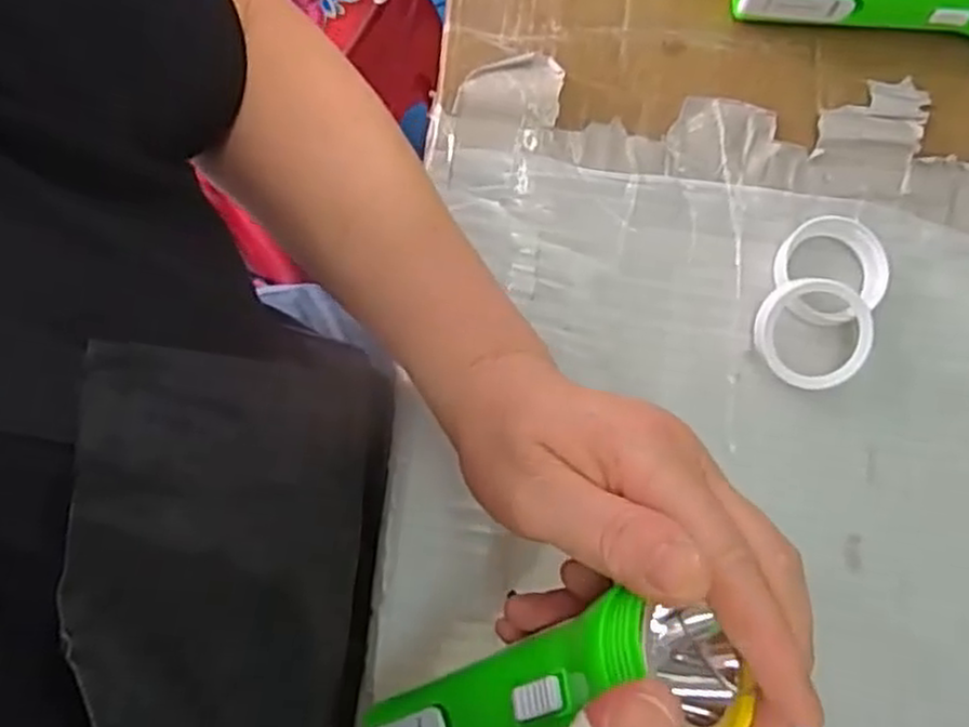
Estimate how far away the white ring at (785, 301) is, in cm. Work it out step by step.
Edges: (752, 333), (874, 333)
Real size ≈ 5.8 cm
Size in pixels = 874 − 752 = 122 px
Focal length ≈ 790 px
Distance = focal length × real size ÷ size in pixels = 790 × 5.8 ÷ 122 = 37.6 cm
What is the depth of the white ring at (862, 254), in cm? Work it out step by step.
Edges: (772, 271), (890, 271)
Real size ≈ 5.9 cm
Size in pixels = 890 − 772 = 118 px
Distance = focal length × real size ÷ size in pixels = 790 × 5.9 ÷ 118 = 39.5 cm
